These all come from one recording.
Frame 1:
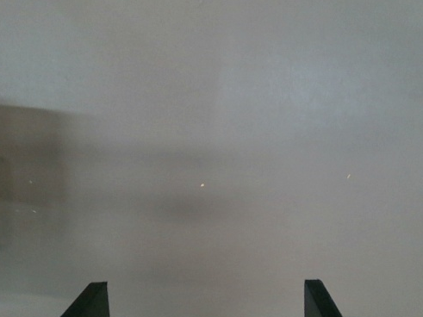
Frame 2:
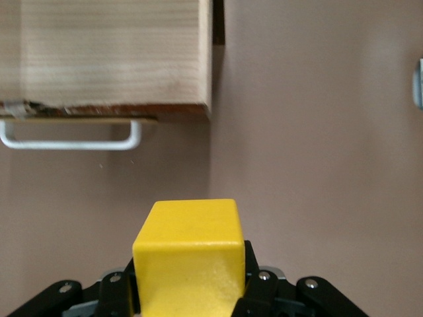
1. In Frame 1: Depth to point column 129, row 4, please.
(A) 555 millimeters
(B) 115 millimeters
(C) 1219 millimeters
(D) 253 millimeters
A
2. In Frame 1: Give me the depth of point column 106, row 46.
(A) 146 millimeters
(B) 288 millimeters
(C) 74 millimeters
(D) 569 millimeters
D
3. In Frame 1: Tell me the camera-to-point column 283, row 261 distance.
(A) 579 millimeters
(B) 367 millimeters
A
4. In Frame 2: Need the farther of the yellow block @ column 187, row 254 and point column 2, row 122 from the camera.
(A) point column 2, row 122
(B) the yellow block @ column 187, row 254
A
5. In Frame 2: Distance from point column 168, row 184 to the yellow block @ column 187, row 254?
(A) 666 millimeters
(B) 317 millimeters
B
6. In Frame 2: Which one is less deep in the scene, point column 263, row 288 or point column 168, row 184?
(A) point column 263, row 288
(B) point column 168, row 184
A
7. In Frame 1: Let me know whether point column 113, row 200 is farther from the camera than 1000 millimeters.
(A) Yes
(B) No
B
